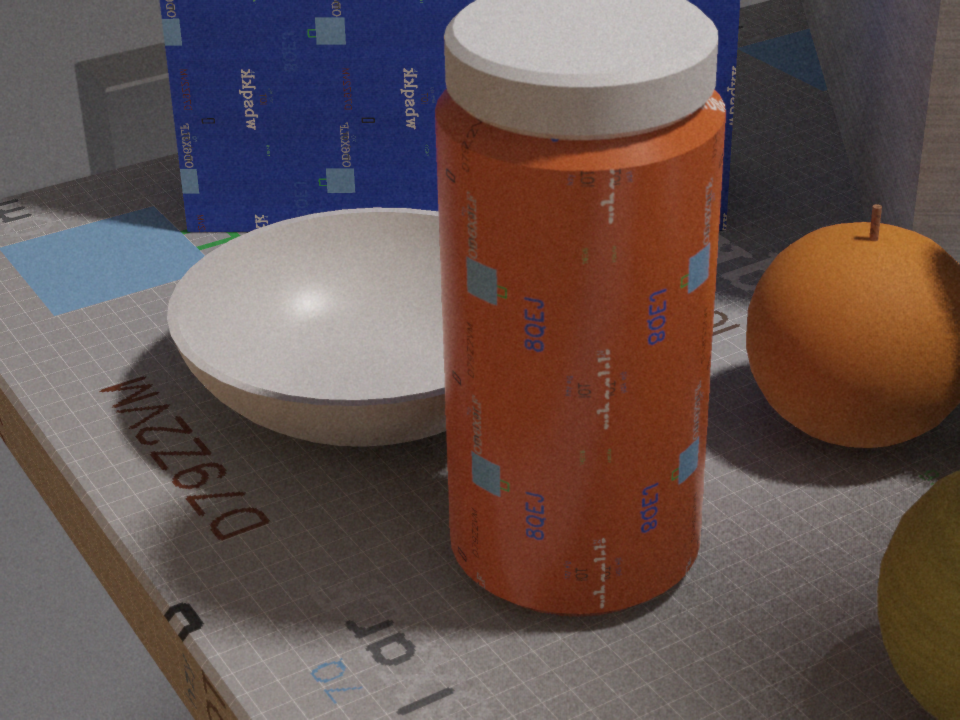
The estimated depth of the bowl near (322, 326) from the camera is 0.559 m.
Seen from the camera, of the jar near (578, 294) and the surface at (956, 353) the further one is the surface at (956, 353).
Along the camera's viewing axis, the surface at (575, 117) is 0.369 m out.
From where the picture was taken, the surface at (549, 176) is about 0.374 m away.
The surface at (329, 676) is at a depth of 0.428 m.
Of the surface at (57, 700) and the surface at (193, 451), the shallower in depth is the surface at (193, 451).
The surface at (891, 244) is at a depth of 0.482 m.
